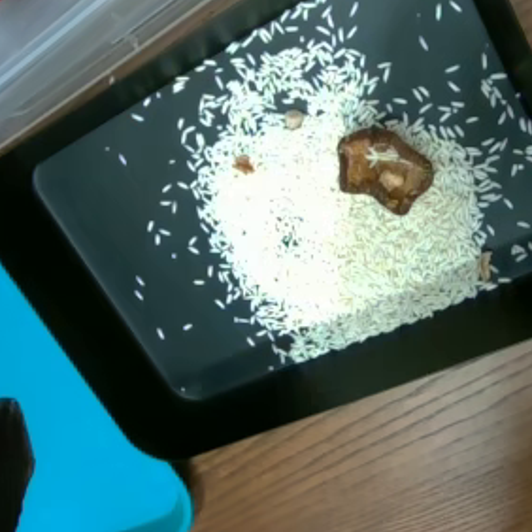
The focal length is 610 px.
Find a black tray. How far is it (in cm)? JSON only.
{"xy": [182, 419], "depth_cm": 36.0}
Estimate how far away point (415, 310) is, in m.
0.320
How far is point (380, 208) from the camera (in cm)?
30.3
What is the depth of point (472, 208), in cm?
29.5
